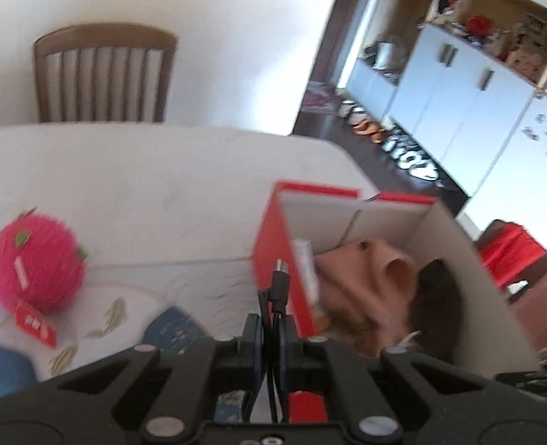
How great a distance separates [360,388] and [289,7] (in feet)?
4.19

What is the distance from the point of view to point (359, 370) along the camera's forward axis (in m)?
0.08

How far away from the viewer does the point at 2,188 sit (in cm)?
37.2

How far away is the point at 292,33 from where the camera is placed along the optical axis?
1.16 metres

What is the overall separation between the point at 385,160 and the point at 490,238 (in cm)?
180.3

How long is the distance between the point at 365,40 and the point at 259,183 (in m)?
2.76

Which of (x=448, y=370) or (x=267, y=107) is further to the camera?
(x=267, y=107)

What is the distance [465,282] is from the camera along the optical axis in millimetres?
346

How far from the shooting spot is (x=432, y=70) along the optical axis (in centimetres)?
207.6

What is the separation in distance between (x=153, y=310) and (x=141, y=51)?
3.070ft

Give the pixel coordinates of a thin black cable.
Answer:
[274, 296]

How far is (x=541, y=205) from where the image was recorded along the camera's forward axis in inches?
57.80

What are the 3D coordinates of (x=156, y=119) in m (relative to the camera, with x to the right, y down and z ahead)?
(-0.384, -0.340, 1.114)

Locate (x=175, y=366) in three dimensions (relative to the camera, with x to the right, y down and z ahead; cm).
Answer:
(-2.4, 3.6, 8.3)

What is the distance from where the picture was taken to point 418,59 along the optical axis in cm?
218.6

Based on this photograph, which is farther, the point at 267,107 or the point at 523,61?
the point at 523,61

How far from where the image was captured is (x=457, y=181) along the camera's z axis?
79.33 inches

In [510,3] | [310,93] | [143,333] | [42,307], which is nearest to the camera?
[42,307]
